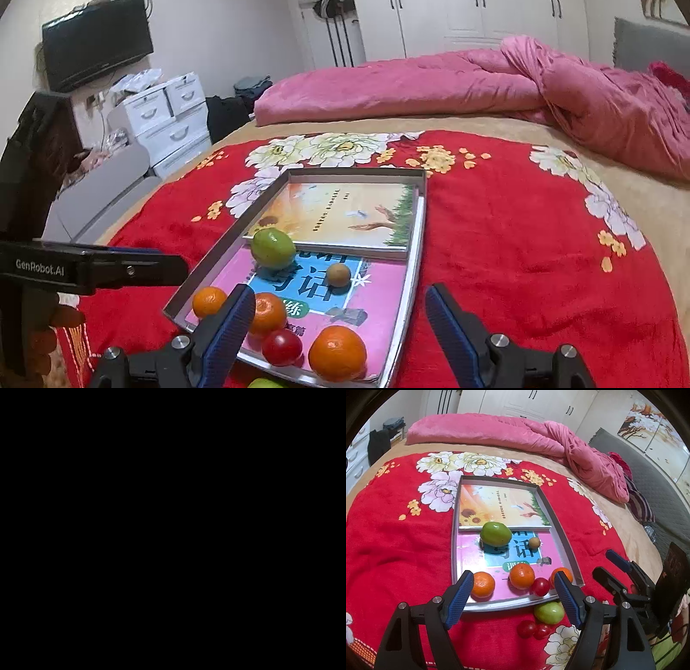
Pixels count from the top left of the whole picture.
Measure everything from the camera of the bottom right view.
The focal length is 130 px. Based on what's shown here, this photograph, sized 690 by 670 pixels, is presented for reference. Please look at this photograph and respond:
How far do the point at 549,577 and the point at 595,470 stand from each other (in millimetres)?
620

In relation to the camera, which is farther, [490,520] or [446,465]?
[446,465]

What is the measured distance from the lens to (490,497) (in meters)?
0.304

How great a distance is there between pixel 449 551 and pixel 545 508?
0.252m

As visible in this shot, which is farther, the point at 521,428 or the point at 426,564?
the point at 521,428

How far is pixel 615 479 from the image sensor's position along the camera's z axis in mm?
586

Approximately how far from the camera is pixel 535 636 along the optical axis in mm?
170

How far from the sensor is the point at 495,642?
15.0cm

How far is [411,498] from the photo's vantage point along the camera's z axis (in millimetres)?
223

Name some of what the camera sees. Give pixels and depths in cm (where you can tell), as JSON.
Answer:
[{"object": "red floral blanket", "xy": [389, 541]}, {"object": "grey tray", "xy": [569, 549], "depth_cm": 26.3}, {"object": "bed", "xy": [636, 541]}, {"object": "green fruit", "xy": [549, 613], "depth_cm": 17.5}]

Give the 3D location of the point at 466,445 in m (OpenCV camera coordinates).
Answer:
(-0.228, -0.428, 0.482)

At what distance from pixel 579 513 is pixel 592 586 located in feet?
0.783

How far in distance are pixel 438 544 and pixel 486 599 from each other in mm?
125

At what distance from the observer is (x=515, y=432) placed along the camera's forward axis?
21.69 inches

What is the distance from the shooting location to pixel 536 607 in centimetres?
19.3

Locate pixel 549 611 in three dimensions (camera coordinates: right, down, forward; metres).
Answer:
(0.052, 0.113, 0.176)

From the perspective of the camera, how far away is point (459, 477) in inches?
12.40

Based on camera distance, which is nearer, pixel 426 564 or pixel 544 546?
pixel 426 564
